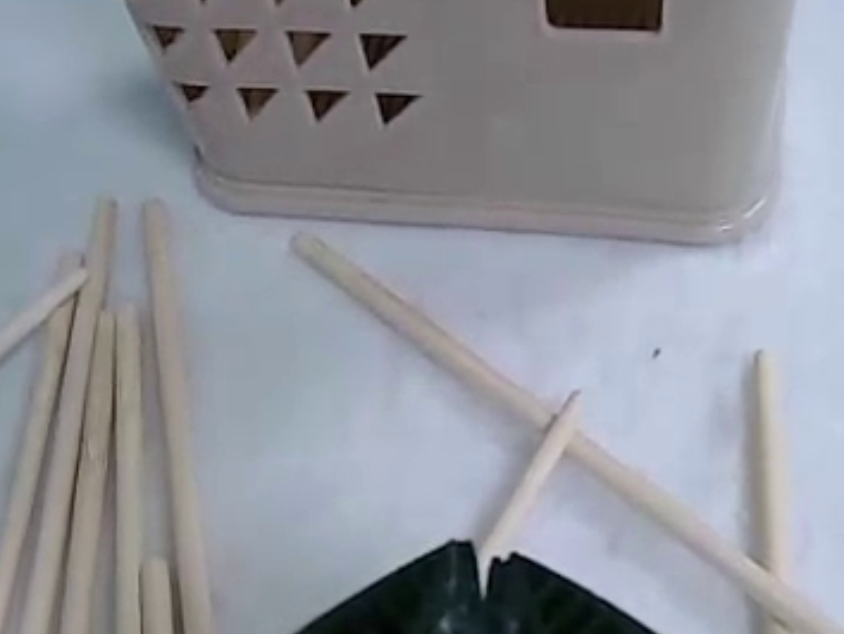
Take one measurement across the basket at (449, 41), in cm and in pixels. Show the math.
True size: about 13.5 cm
Edge pixels: (149, 47), (787, 47)
Size in pixels = 787 - 149 = 638 px
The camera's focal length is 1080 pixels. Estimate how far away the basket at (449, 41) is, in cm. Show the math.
Depth = focal length * true size / size in pixels = 1080 * 13.5 / 638 = 22.9 cm
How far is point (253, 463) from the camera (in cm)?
23.7
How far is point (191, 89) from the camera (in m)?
0.248
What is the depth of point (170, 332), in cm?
25.5
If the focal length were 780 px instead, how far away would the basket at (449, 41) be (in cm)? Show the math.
Depth = focal length * true size / size in pixels = 780 * 13.5 / 638 = 16.5 cm
